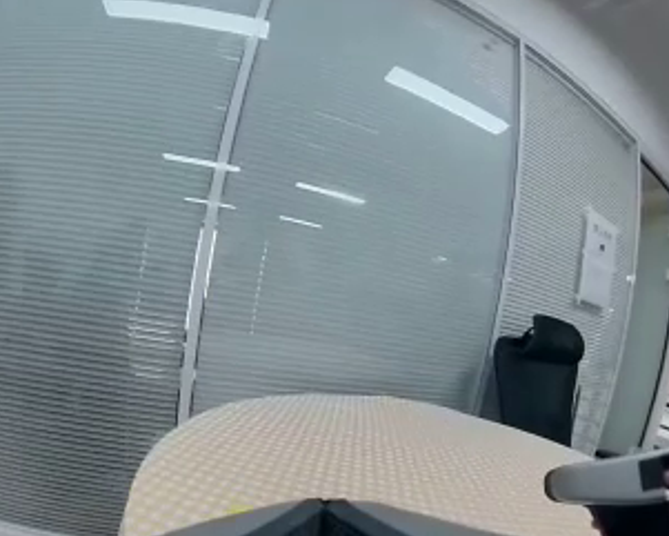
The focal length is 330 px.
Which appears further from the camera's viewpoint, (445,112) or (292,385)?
(445,112)

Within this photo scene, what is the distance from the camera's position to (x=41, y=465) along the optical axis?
2.278ft

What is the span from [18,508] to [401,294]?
1491 millimetres

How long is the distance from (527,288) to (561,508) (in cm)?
105.4

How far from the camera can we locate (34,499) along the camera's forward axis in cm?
66.9

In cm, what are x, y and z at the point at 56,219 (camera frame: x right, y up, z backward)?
(-76.3, 17.0, -78.0)

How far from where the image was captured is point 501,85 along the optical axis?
1321 millimetres

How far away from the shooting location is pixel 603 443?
1.67 meters

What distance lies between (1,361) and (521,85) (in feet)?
7.11

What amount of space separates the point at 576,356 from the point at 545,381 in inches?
7.05

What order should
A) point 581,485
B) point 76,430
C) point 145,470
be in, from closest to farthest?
1. point 581,485
2. point 145,470
3. point 76,430

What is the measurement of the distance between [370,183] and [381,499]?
3.008 feet

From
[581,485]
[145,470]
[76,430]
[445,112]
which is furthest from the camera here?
[445,112]

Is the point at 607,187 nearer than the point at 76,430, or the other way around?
the point at 76,430

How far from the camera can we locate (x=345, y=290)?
3.442 feet

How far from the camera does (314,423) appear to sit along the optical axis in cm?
64.6

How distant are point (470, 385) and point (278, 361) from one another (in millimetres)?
756

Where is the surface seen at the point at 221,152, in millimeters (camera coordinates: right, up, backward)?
(-320, 342, -944)

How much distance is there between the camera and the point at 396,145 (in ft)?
3.72

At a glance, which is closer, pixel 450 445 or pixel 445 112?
pixel 450 445

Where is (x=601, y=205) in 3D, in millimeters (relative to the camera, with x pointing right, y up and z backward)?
(1363, 373, -1525)

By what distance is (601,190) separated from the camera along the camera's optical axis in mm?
1530

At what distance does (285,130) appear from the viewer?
101.3 centimetres
